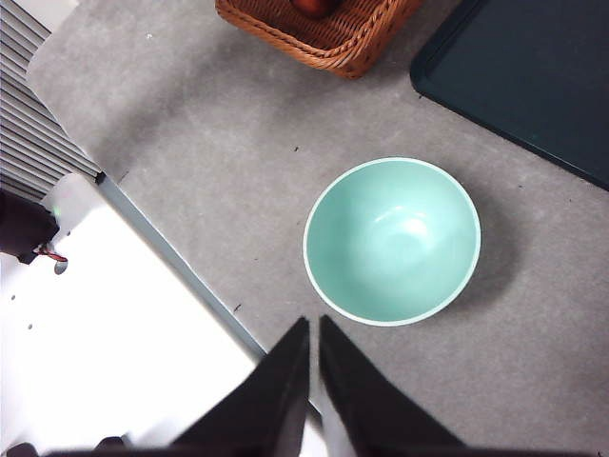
Would the teal bowl make it through a 7 cm-wide passage?
1: No
2: Yes
1: No
In this picture, how far from the camera is the teal bowl?
1: 34.0 cm
2: 16.0 cm
1: 34.0 cm
